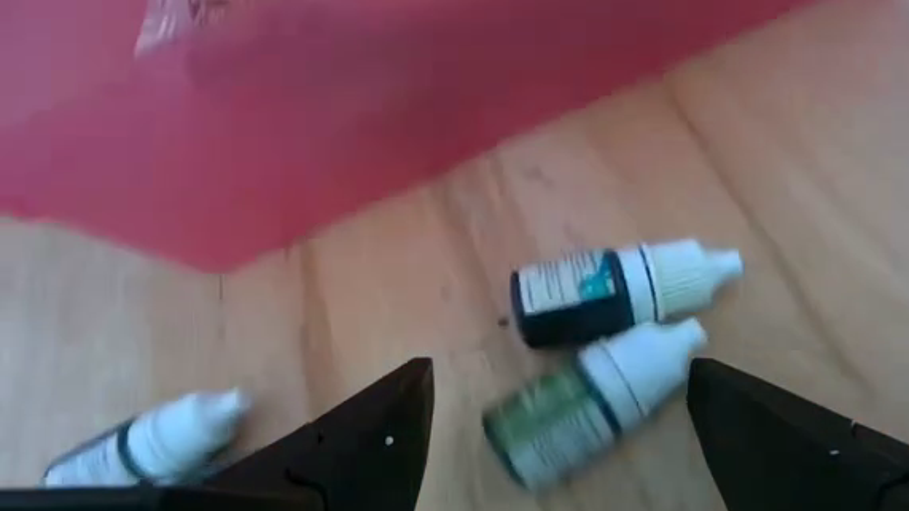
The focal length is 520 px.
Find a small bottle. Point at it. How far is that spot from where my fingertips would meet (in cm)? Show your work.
Where the fingertips would meet: pixel (561, 375), depth ≈ 11.0 cm
Small bottle: pixel (564, 417), depth ≈ 9.9 cm
Ahead = object depth − fingertip depth = 9.9 − 11.0 = -1.1 cm
Right of the fingertips ≈ 0.0 cm
Down from the fingertips ≈ 0.6 cm
Total distance = √(ahead² + right² + down²) = √((-1.1)² + 0.0² + 0.6²) = 1.3 cm
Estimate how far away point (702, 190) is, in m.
0.13
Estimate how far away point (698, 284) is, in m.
0.11
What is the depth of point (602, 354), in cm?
10.5
